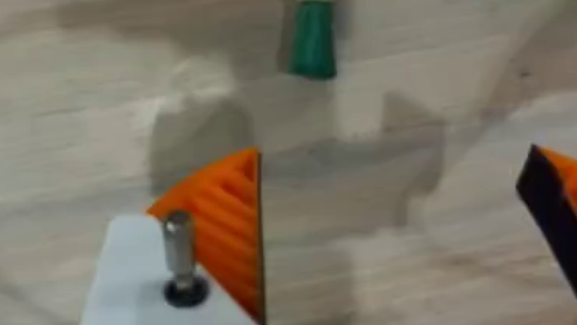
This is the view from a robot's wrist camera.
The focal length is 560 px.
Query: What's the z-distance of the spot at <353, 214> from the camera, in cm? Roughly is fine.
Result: It's 37cm away.
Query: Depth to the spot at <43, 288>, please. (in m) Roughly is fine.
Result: 0.34m from the camera.
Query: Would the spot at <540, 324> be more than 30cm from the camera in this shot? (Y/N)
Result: Y
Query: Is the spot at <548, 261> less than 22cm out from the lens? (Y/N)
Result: N
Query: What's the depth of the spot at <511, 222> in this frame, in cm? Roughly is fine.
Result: Roughly 39cm.
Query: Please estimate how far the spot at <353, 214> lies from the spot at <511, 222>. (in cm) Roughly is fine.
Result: I'd say 11cm.
